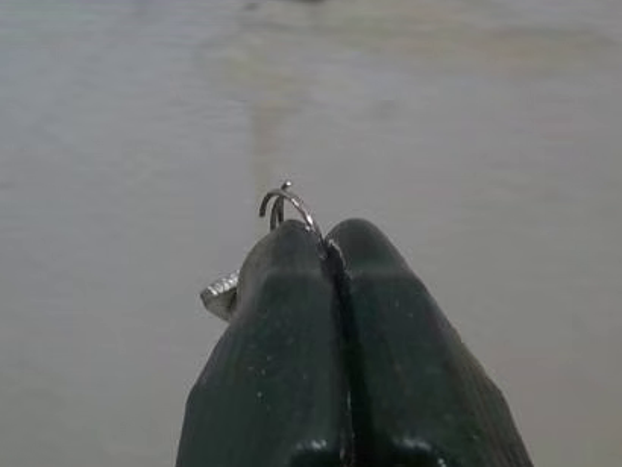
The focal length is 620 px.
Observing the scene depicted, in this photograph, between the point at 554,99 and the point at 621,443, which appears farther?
the point at 621,443

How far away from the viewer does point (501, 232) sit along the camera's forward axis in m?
0.322

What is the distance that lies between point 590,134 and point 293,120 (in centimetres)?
14.0

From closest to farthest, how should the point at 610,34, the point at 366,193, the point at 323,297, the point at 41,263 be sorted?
1. the point at 323,297
2. the point at 610,34
3. the point at 366,193
4. the point at 41,263

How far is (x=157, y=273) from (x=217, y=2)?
171 millimetres

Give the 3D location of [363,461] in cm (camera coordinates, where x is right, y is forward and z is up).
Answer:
(0.5, 6.2, -2.2)

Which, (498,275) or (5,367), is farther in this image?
(5,367)

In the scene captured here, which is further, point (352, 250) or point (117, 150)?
point (117, 150)

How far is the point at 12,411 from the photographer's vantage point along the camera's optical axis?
0.475m

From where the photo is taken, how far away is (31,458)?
1.639ft

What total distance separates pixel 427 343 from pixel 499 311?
0.292 m

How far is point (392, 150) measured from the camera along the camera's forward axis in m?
0.312

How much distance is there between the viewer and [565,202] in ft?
1.013

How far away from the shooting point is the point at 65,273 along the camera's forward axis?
0.396m

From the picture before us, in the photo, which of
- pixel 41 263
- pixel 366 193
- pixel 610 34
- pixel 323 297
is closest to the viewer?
pixel 323 297

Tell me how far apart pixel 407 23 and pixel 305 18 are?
47 mm

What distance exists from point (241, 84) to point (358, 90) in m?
0.059

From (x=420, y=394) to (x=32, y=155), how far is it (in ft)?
1.143

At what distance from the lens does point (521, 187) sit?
30.9cm

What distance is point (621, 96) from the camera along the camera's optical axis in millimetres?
281

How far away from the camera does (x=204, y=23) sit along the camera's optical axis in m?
0.297

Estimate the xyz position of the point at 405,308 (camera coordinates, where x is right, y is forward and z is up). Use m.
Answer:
(0.011, 0.072, -0.008)

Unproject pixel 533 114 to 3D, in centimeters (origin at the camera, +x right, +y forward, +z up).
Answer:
(10.2, 29.1, 5.5)
